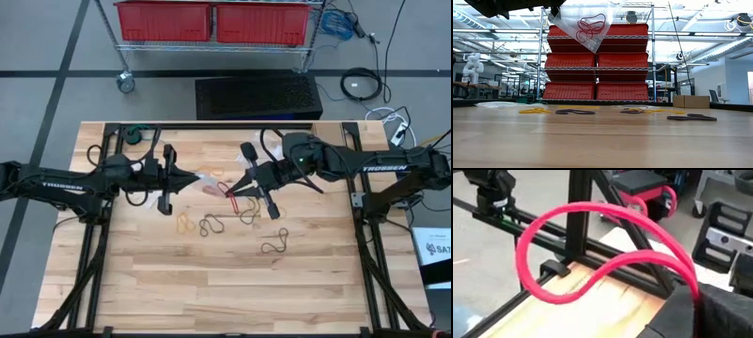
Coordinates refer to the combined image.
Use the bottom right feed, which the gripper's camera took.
Camera distance of the surface at (470,208)?
a. 0.84 metres
b. 3.68 metres
c. 1.37 metres
d. 2.25 metres
d.
Verify: the surface at (694,191) has smaller depth from the camera than the surface at (604,261).
a. Yes
b. No
b.
How far does the camera sit from the surface at (554,268)?
a. 0.16 metres
b. 0.69 metres
c. 0.43 metres
d. 0.26 metres
b.
Looking at this photo, is the surface at (574,246) or the surface at (676,186) farther from where the picture was taken?
a. the surface at (676,186)
b. the surface at (574,246)
a.
Camera distance of the surface at (506,269)?
a. 1.81 metres
b. 5.31 metres
c. 1.06 metres
d. 3.10 metres
a.
Work out how far the surface at (574,246) is from the surface at (554,268).
a. 0.02 metres
b. 0.06 metres
c. 0.03 metres
d. 0.01 metres
b.
Please determine how far apart the surface at (676,186) and the surface at (604,261) are.
a. 3.78 metres
b. 1.06 metres
c. 2.00 metres
d. 0.56 metres
c.
